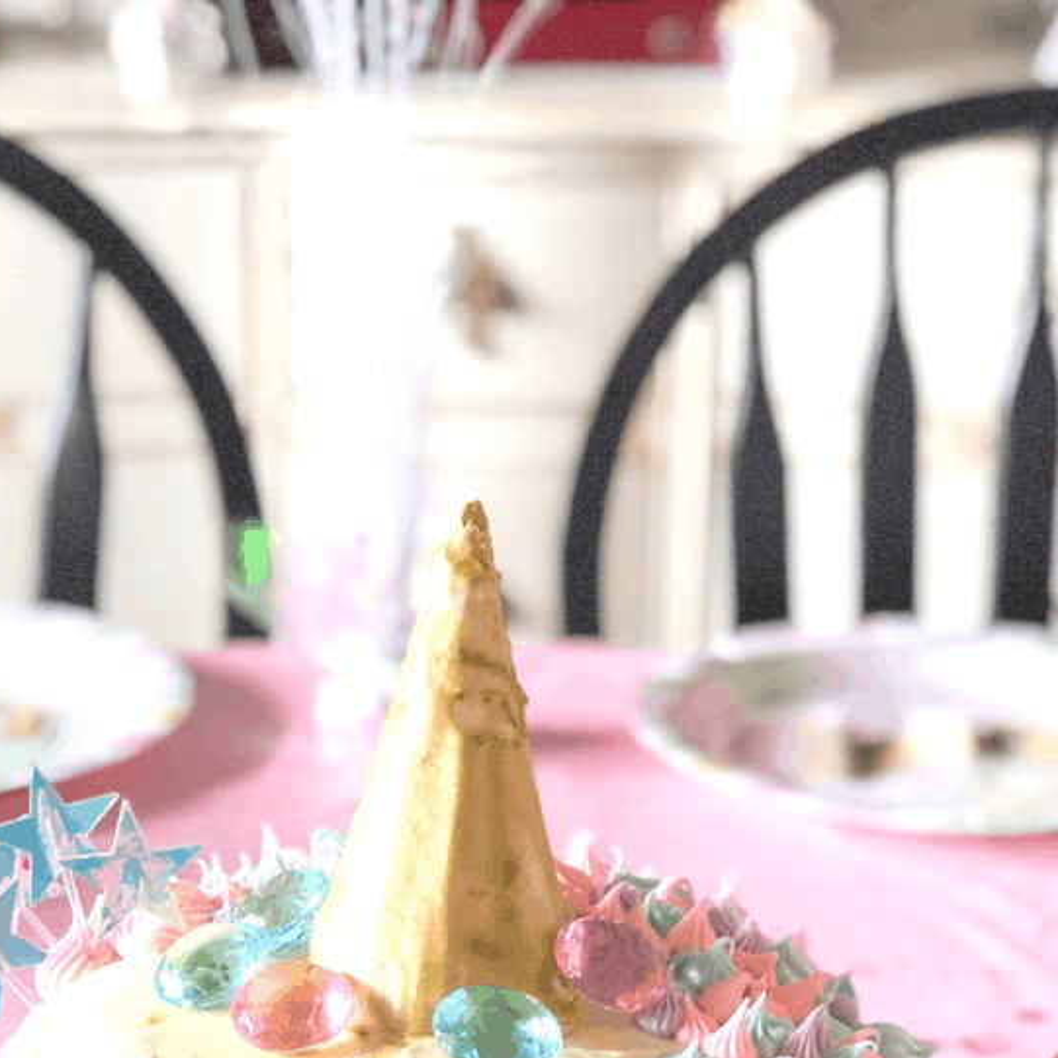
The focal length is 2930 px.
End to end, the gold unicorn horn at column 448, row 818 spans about 0.121m.
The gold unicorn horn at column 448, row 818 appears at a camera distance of 0.666m.
